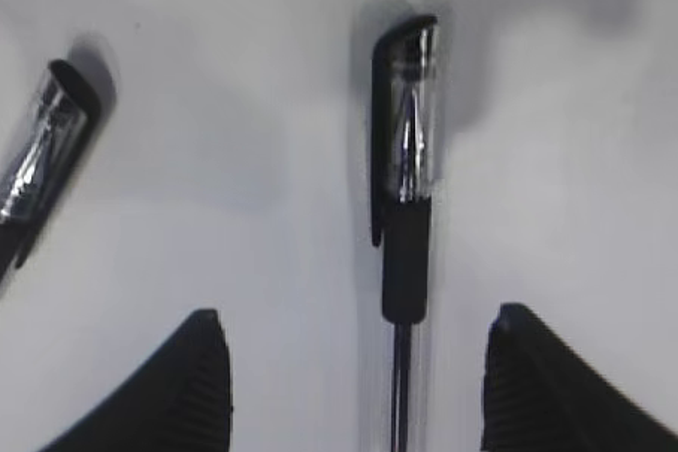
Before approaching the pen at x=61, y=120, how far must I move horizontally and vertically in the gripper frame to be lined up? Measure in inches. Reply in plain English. Go 2.3 inches to the left and 0.8 inches up.
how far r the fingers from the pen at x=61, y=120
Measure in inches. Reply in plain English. About 3.1 inches.
